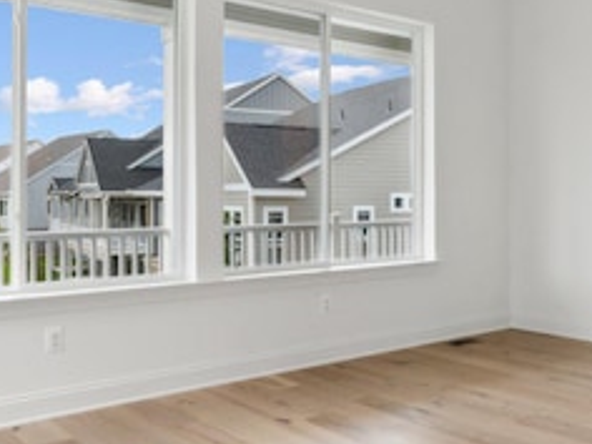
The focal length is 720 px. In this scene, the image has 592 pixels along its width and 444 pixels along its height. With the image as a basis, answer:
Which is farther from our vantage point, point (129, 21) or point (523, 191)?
point (523, 191)

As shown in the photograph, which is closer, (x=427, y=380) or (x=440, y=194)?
(x=427, y=380)

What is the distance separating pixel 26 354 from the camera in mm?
3624

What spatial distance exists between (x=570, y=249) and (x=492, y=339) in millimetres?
906

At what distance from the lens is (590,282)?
5158mm

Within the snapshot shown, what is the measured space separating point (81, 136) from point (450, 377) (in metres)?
2.49

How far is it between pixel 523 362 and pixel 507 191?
1.65 metres

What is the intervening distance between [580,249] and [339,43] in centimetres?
234

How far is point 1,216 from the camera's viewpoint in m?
3.66

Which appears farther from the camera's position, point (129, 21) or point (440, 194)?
point (440, 194)

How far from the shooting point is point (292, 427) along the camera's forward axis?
3.44 meters

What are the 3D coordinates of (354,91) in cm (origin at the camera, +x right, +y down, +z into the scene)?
(43, -92, 500)

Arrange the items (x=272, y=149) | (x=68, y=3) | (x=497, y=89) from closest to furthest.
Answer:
(x=68, y=3) → (x=272, y=149) → (x=497, y=89)

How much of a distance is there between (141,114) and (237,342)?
1.41 metres

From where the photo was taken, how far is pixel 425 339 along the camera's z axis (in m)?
5.18

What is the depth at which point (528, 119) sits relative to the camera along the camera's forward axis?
219 inches

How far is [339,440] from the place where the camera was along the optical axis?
128 inches

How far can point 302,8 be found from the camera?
463 cm

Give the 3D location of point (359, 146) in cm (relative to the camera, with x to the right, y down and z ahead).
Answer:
(47, -53, 504)

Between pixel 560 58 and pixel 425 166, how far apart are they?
1.35 meters

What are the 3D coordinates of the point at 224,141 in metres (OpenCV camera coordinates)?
(-0.39, -0.47, 4.20)

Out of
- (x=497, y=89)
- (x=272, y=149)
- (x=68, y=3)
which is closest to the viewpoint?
(x=68, y=3)

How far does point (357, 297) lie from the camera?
4828 millimetres
